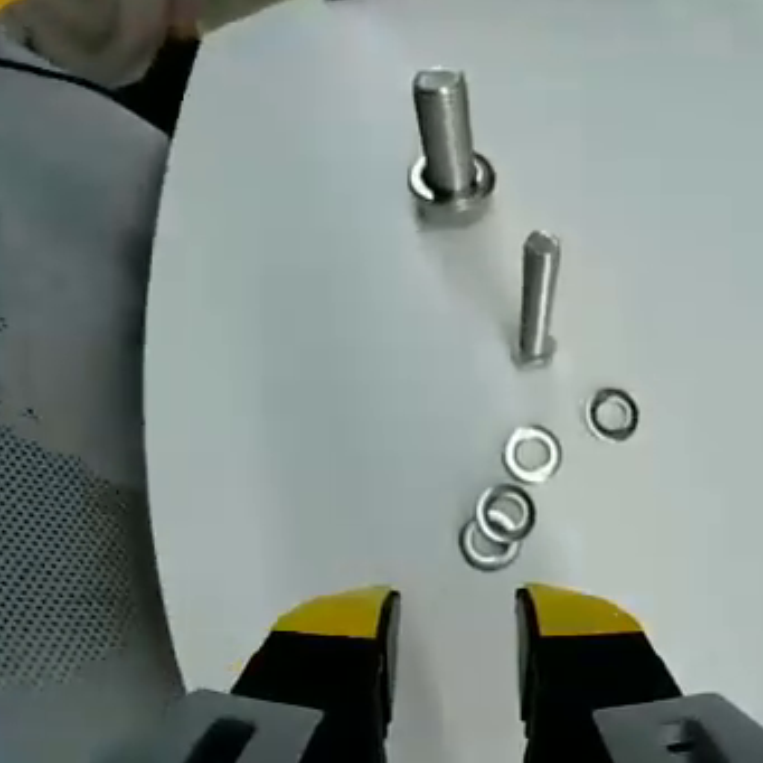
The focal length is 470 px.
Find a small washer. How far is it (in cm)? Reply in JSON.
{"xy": [529, 435], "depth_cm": 15.7}
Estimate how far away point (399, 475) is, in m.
0.158
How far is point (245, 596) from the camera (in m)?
0.146
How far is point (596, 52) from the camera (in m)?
0.253
